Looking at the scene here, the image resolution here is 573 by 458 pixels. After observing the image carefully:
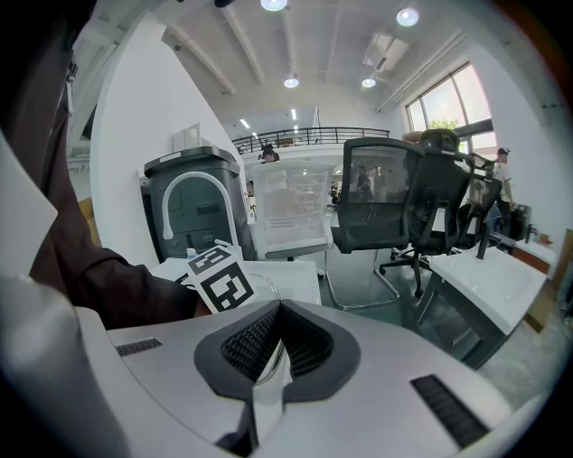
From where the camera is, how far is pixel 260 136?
4.942 metres

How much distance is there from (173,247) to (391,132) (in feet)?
24.800

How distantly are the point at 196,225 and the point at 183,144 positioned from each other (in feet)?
5.433

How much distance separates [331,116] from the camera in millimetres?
4600

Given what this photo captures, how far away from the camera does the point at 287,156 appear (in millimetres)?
5212

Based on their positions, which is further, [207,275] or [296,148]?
[296,148]

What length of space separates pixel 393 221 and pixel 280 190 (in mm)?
725

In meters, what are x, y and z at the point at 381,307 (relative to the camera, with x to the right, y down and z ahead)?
(0.661, 0.535, 0.750)

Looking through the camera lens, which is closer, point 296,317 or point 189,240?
point 296,317

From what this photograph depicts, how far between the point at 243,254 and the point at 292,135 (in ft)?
19.100

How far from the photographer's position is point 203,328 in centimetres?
5.8

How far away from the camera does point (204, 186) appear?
24.94 inches

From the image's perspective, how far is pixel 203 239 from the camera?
2.269 feet

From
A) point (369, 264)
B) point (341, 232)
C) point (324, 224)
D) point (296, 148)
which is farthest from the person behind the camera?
point (296, 148)

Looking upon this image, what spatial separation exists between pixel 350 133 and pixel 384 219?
605.4 centimetres

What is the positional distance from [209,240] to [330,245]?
74.2 cm

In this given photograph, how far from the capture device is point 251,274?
442mm

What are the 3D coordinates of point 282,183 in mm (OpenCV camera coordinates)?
(-21, -242, 710)

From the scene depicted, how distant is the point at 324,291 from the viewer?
100.8cm

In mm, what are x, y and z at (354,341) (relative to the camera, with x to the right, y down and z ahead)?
(33, 53, 50)

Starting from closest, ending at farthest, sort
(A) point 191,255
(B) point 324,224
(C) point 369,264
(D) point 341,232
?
1. (A) point 191,255
2. (D) point 341,232
3. (B) point 324,224
4. (C) point 369,264

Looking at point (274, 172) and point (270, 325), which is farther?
point (274, 172)

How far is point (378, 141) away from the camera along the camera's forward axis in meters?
0.510
